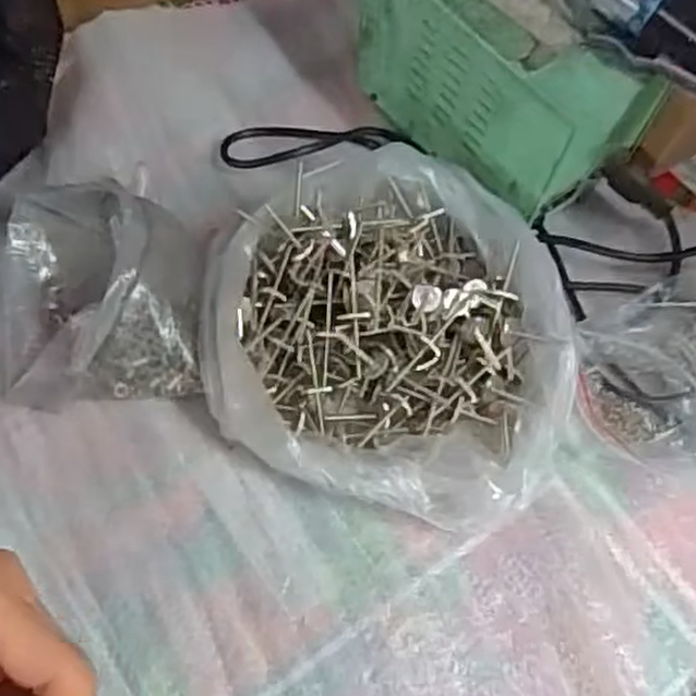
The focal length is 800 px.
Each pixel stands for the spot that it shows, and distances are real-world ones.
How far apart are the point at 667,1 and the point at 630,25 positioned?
22mm

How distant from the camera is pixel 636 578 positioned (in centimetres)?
37.9

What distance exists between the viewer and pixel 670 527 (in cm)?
39.2

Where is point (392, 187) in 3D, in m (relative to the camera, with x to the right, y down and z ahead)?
(0.022, -0.083, 0.429)

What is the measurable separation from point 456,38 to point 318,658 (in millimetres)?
306

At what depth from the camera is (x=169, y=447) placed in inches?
15.29

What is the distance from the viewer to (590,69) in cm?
39.4

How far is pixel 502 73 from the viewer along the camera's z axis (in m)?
0.401

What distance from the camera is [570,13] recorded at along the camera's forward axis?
1.345ft

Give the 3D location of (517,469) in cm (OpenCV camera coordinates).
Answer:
(7.7, 5.7, 36.6)

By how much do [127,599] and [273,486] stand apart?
8.6 centimetres

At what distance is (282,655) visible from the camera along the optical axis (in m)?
0.346

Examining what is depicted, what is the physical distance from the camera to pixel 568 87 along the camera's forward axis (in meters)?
0.390

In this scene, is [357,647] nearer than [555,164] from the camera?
Yes

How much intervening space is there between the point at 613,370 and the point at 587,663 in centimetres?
14.9

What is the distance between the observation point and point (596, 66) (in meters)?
0.396

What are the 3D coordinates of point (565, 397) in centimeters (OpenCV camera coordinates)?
(10.3, 2.5, 38.3)

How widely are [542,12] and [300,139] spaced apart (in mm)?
148

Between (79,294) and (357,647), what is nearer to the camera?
(357,647)

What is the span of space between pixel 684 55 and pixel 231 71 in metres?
0.255
